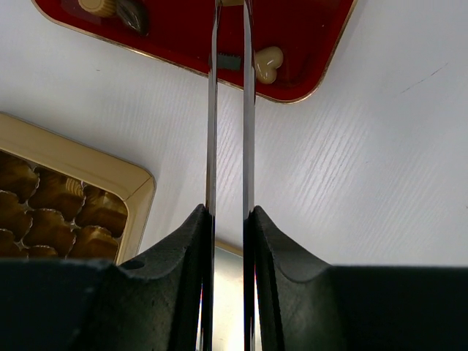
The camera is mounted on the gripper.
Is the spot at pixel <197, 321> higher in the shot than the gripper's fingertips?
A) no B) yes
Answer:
A)
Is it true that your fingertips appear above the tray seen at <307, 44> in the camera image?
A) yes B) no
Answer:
B)
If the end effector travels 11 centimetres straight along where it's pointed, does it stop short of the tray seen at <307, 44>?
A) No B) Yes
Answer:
B)
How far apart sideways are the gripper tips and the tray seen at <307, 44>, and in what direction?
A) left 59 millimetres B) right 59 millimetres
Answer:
B)
